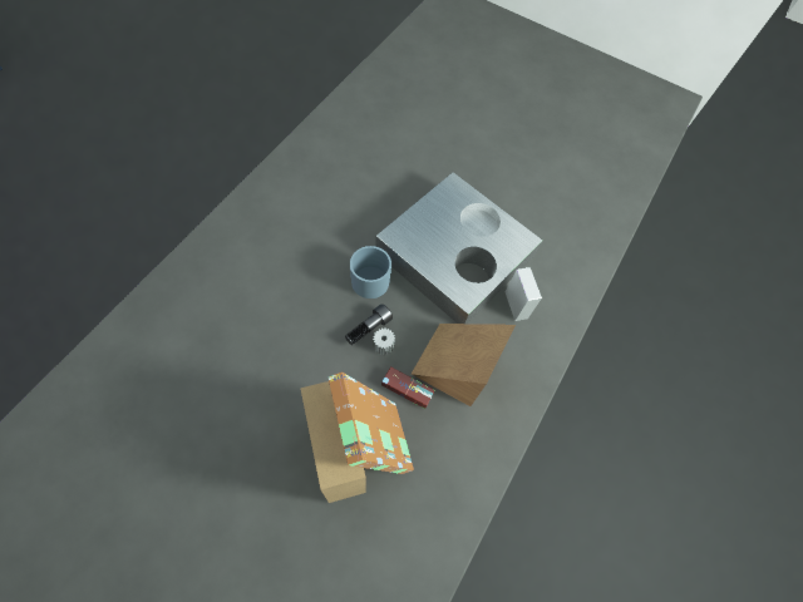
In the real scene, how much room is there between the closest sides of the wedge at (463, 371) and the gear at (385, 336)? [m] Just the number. 0.034
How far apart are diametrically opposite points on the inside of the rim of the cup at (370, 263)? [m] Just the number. 0.047
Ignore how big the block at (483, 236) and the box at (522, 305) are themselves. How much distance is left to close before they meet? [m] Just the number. 0.006
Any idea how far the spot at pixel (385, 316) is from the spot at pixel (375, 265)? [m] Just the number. 0.084
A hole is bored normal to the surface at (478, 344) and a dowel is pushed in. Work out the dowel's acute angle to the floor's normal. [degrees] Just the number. 48
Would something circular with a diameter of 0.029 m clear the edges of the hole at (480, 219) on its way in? yes
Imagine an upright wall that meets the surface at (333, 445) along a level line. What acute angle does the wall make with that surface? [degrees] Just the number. 90
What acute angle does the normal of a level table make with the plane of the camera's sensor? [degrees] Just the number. 63
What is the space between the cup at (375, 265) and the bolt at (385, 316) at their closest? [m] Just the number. 0.017
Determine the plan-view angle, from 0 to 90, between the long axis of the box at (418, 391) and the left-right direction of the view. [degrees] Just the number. 28
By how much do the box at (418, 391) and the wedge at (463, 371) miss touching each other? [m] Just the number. 0.008
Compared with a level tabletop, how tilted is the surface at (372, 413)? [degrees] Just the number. 70
